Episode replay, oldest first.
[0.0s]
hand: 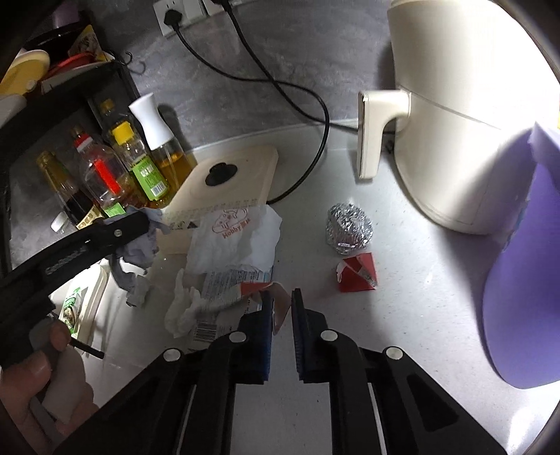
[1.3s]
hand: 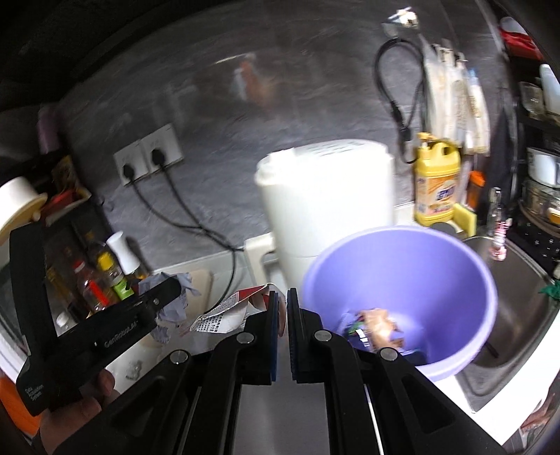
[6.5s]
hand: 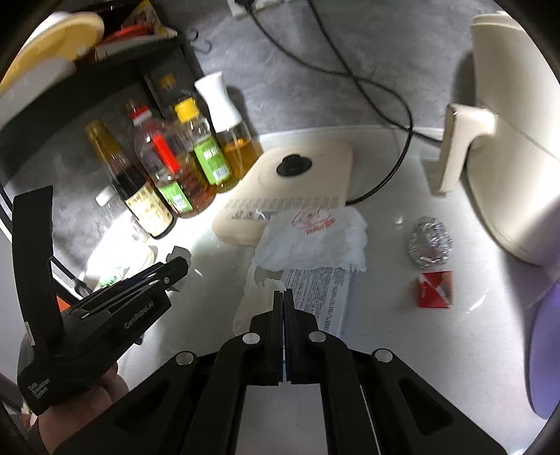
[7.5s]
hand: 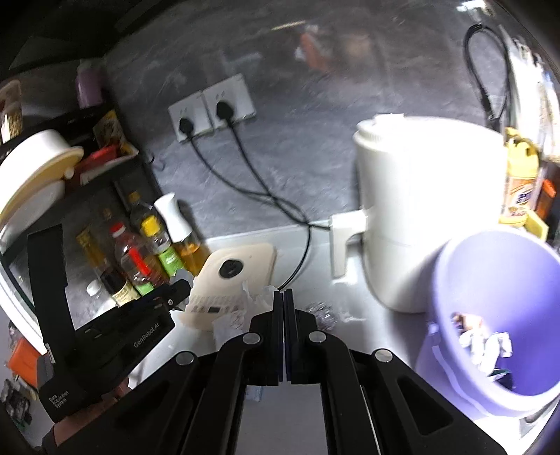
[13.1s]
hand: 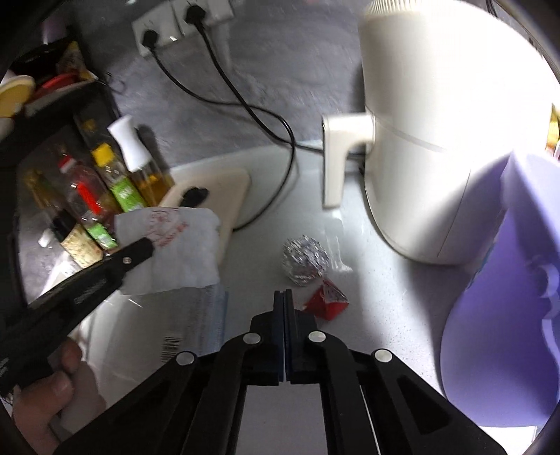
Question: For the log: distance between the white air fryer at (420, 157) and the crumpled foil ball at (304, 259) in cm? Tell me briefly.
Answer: Roughly 13.9 cm in a straight line.

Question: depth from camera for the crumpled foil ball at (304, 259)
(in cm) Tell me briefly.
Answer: Depth: 20.6 cm.

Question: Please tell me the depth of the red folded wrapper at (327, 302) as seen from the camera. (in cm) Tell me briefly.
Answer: 18.4 cm, roughly.

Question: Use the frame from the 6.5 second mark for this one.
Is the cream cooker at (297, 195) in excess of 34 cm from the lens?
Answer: nope

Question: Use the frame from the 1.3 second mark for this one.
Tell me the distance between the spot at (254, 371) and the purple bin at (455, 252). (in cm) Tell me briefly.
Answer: Just about 24.4 cm.

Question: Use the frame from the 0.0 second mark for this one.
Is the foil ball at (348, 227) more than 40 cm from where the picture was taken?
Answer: nope

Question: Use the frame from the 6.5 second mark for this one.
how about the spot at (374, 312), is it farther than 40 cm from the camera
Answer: nope

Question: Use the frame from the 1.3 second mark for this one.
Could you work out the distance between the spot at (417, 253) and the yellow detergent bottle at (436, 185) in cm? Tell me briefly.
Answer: About 31.3 cm, straight-line.

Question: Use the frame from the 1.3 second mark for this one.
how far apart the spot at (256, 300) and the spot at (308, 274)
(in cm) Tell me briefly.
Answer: Straight line: 5.8 cm.

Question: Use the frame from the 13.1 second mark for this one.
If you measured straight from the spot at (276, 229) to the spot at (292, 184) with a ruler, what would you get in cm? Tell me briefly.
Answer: It's about 10.9 cm.

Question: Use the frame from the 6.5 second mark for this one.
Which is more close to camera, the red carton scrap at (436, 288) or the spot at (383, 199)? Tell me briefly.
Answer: Pretty sure it's the red carton scrap at (436, 288).

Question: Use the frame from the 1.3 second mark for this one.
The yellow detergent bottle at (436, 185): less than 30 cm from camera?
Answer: nope

